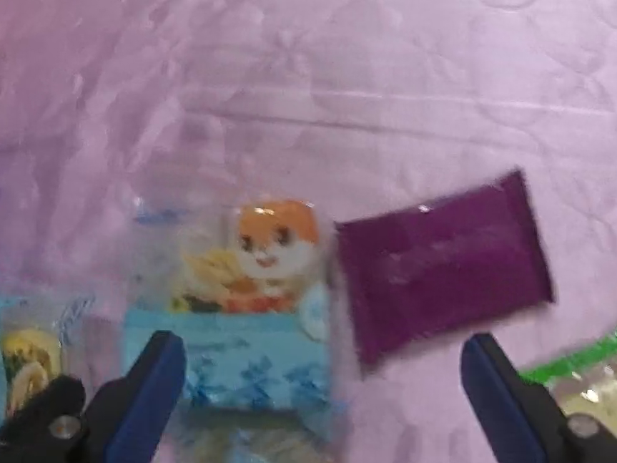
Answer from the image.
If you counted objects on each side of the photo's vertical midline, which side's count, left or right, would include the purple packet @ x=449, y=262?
Right
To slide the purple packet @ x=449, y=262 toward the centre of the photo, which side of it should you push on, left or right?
Right
